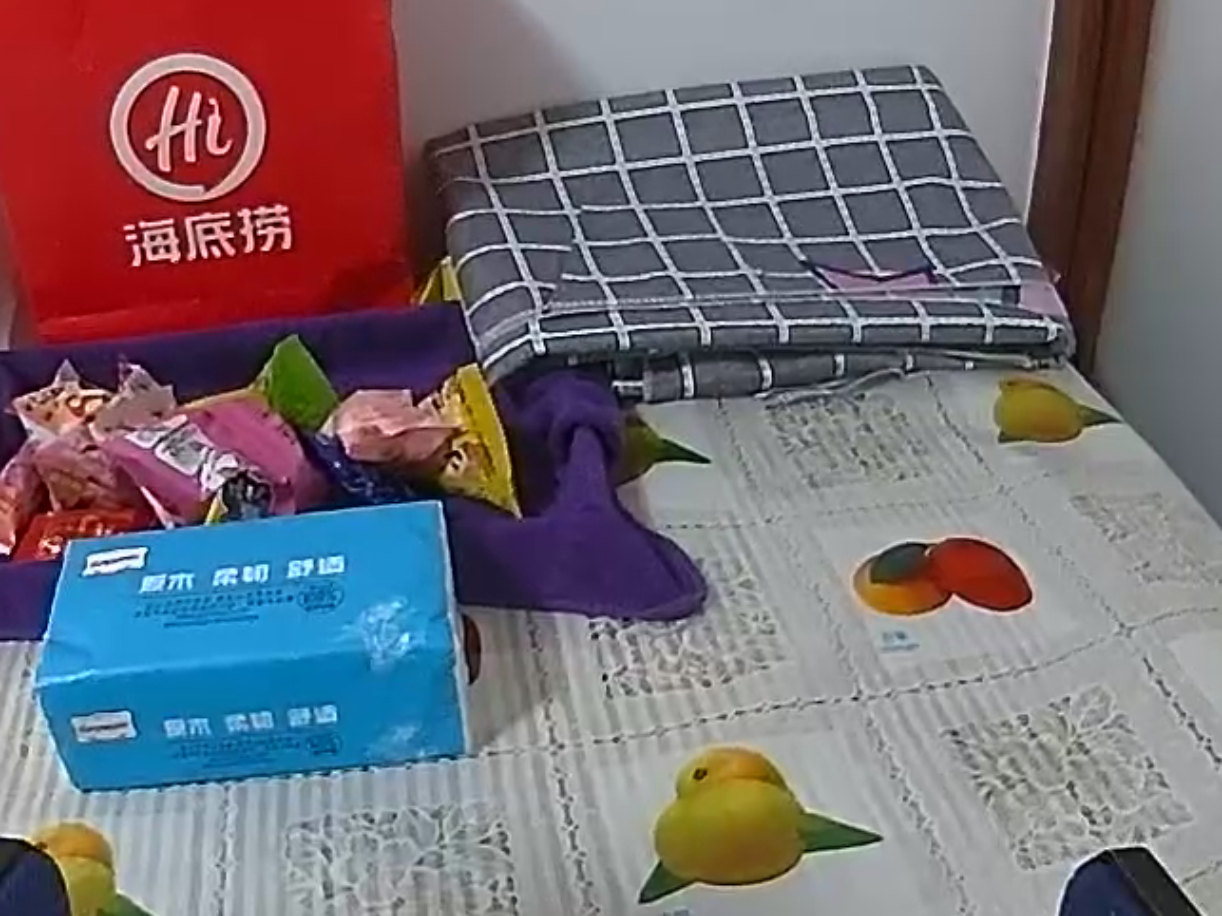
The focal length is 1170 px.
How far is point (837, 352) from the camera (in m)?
0.617
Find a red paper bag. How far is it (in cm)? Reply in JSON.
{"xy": [177, 67], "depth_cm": 55.2}
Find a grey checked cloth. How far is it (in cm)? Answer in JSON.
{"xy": [801, 230], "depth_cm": 68.1}
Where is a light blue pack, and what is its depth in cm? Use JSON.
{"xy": [261, 643], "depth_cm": 39.6}
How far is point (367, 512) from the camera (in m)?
0.456
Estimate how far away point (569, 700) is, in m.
0.452
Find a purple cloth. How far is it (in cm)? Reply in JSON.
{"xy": [567, 555], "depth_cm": 48.6}
